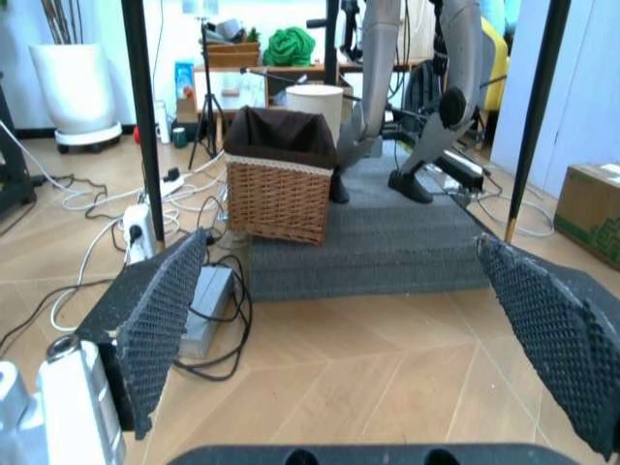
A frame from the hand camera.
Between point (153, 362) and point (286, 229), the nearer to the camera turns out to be point (153, 362).
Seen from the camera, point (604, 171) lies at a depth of 119.5 centimeters.
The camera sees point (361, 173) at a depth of 143.7 centimeters.
